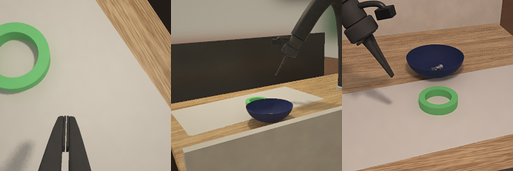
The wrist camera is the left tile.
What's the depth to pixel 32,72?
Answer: It's 24.7 cm away.
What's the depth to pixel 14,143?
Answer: It's 24.4 cm away.
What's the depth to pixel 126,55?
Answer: It's 30.4 cm away.
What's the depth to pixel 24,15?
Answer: It's 29.2 cm away.
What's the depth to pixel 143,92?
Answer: It's 29.4 cm away.
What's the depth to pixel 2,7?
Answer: It's 28.8 cm away.
